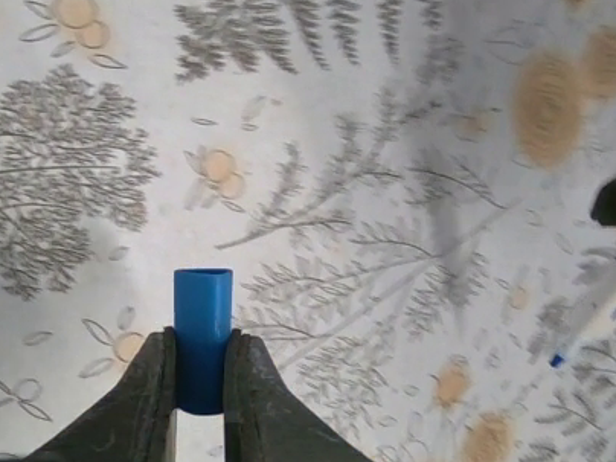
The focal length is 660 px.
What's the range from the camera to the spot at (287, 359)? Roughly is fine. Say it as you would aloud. twenty-two centimetres
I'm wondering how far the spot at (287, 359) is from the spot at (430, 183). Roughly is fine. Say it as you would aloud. nine centimetres
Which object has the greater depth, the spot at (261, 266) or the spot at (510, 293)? the spot at (510, 293)
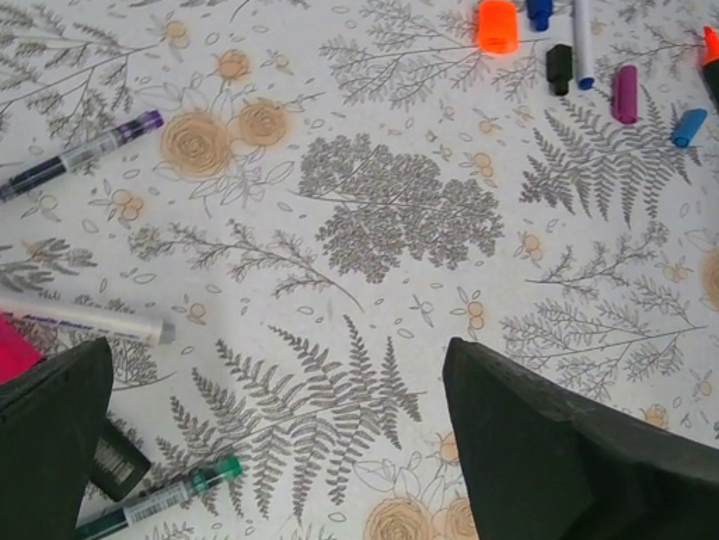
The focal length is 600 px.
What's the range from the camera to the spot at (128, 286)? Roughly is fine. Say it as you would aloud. thirty centimetres
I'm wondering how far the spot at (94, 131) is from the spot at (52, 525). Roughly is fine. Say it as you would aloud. twenty-five centimetres
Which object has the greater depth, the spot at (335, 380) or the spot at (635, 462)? the spot at (335, 380)
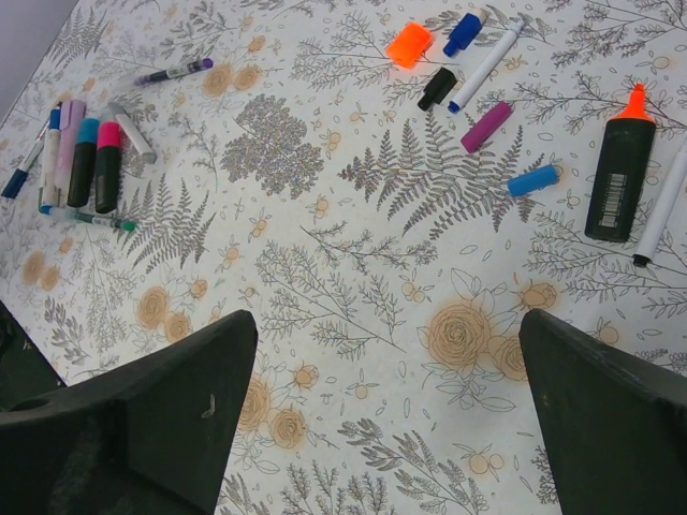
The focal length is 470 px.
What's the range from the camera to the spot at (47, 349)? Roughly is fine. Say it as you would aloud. fifty-one centimetres
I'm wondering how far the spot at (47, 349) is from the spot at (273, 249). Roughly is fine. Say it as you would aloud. twenty-nine centimetres
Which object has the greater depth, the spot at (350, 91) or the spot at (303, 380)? the spot at (350, 91)
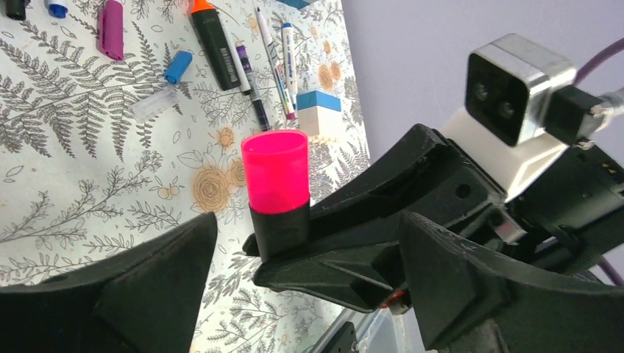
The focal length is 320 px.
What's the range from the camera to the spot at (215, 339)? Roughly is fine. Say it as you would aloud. twenty-nine centimetres
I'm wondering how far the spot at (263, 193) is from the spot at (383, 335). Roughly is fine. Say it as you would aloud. fifty-four centimetres
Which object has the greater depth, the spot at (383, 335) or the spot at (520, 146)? the spot at (383, 335)
